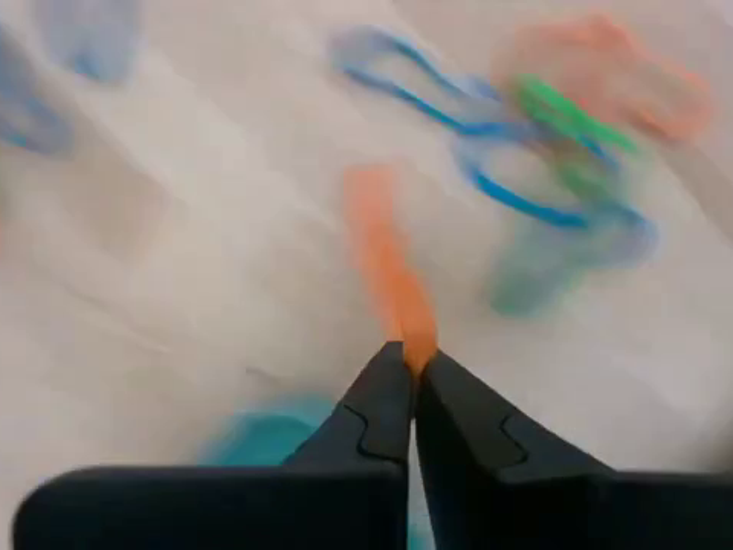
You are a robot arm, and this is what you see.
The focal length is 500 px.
The scene depth at pixel (100, 142) is 24.9 centimetres.
A straight line from pixel (405, 153) to pixel (379, 98) would be 2.9 centimetres long.
From where the picture was taken, pixel (119, 177) is about 24.9 centimetres away.
The camera is separated from pixel (379, 98) by 23.5 centimetres.
